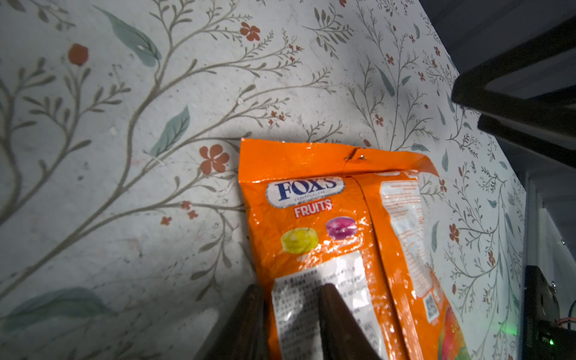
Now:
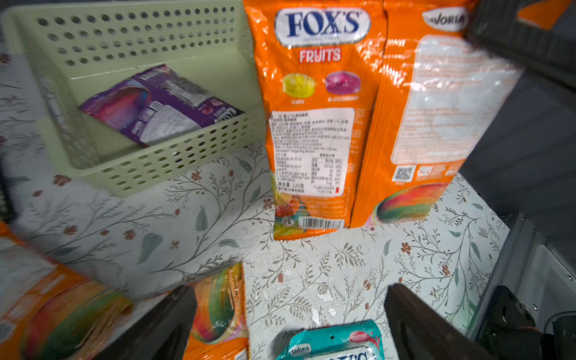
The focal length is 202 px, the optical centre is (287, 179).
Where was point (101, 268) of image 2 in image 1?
out of view
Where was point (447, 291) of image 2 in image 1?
[496, 290]
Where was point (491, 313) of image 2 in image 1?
[534, 307]
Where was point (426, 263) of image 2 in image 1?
[476, 254]
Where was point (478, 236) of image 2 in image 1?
[508, 204]
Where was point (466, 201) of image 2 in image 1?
[495, 158]
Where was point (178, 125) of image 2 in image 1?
out of view
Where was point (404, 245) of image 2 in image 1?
[452, 229]
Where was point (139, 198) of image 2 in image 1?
out of view
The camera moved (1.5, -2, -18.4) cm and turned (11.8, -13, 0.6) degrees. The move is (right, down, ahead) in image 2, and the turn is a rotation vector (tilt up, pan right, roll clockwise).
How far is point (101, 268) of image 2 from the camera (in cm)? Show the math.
Same point in image 1: out of view, so can't triangulate
Depth ≈ 21.2 cm
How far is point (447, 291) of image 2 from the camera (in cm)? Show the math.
Same point in image 1: (496, 290)
Lens distortion: small, but non-square pixels can throw off triangulation
Depth ≈ 31.7 cm
